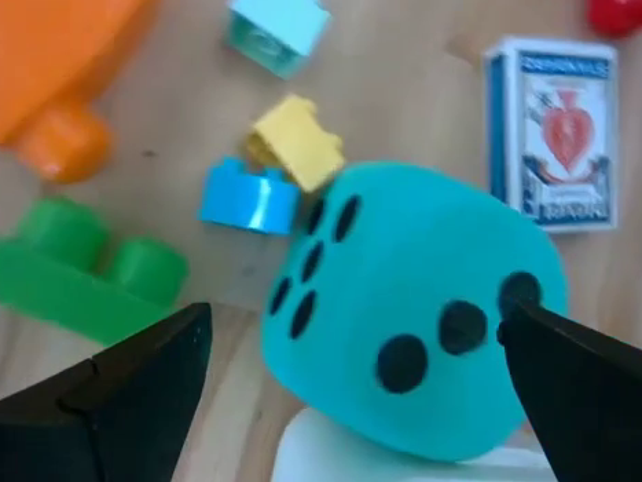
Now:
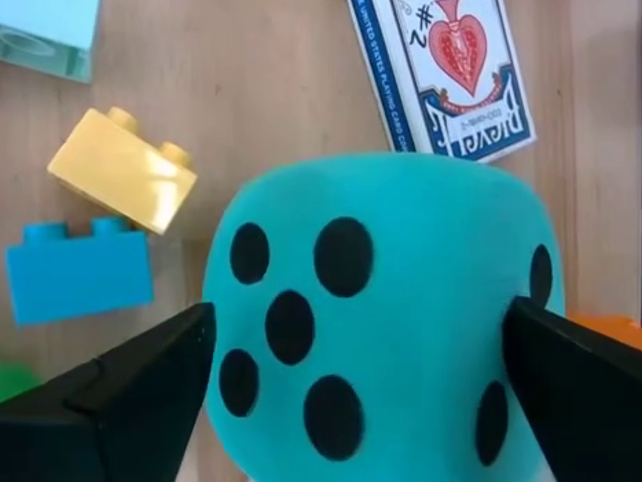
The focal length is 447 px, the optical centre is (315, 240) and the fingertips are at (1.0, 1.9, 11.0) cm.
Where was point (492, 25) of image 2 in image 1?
[601, 123]
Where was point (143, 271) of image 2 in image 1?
[287, 212]
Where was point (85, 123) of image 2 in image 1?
[287, 103]
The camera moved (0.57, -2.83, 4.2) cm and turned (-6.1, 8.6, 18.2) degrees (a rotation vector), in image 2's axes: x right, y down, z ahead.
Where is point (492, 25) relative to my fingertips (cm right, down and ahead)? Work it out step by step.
In image 1: (601, 123)
Lens distortion: small
With the camera's turn undone = (601, 123) rotated by (6.1, -8.6, -18.2) degrees = (470, 10)
Shift in x = 470 - 492 = -22 px
Pixels from centre = 470 - 315 = 155 px
Depth = (focal length * move right - pixels from centre * move ahead) / shift = (447 * 0.57 - 155 * 4.2) / (-22) = (254.79 - 651) / (-22) = -396.21 / (-22) = 18.0 cm
Right of the camera = (x - centre x) * depth / focal length = (492 - 315) * 18.0 / 447 = 7.1 cm
Down from the camera = (y - centre y) * depth / focal length = (25 - 240) * 18.0 / 447 = -8.7 cm
From the fingertips = (right, down, depth) - fingertips = (7.1, -8.7, 18.0) - (1.0, 1.9, 11.0) = (6.1, -10.6, 7.0) cm
Is that point where the fingertips would close? no
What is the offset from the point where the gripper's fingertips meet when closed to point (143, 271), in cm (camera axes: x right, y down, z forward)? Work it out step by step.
In image 1: (287, 212)
Lens distortion: small
With the camera's turn undone = (287, 212) rotated by (6.1, -8.6, -18.2) degrees = (203, 185)
Shift in y = 185 - 271 = -86 px
Pixels from centre = 185 - 240 = -55 px
Depth = (focal length * move down - pixels from centre * move ahead) / shift = (447 * (-2.83) - (-55) * 4.2) / (-86) = (-1265.01 - (-231)) / (-86) = -1034.01 / (-86) = 12.0 cm
Right of the camera = (x - centre x) * depth / focal length = (143 - 315) * 12.0 / 447 = -4.6 cm
Down from the camera = (y - centre y) * depth / focal length = (271 - 240) * 12.0 / 447 = 0.8 cm
From the fingertips = (right, down, depth) - fingertips = (-4.6, 0.8, 12.0) - (1.0, 1.9, 11.0) = (-5.6, -1.1, 1.0) cm
Is that point where the fingertips would close? no
